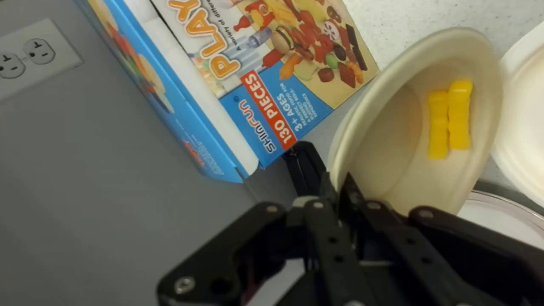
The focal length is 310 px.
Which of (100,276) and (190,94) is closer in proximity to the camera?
(190,94)

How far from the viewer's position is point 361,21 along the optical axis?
11.58 inches

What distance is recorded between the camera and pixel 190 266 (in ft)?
0.296

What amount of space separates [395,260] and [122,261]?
1.459 ft

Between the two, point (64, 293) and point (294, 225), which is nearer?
point (294, 225)

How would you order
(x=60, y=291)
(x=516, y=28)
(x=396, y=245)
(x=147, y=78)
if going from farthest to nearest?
1. (x=60, y=291)
2. (x=147, y=78)
3. (x=516, y=28)
4. (x=396, y=245)

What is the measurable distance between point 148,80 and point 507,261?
26.3 cm

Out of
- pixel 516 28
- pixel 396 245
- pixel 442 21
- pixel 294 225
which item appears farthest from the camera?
pixel 442 21

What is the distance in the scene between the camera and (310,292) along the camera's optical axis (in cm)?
8.6

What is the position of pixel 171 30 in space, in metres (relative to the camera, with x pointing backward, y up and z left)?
(-0.222, 0.087, 0.073)

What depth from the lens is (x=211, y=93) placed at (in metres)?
0.231

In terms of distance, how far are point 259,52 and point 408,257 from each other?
20.4cm

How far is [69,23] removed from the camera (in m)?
0.441

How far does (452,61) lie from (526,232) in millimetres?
213

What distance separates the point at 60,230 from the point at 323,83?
15.22 inches

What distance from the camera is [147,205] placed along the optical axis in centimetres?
46.3

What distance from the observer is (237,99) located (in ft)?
0.785

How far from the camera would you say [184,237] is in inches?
18.94

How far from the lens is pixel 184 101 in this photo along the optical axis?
224mm

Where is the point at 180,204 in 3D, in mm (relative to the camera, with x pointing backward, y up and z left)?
(-484, -79, 143)

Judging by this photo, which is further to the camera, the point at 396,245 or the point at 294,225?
the point at 294,225

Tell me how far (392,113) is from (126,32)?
0.192m

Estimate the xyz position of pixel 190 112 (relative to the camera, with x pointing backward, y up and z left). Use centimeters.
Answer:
(-23.1, 3.0, 6.1)
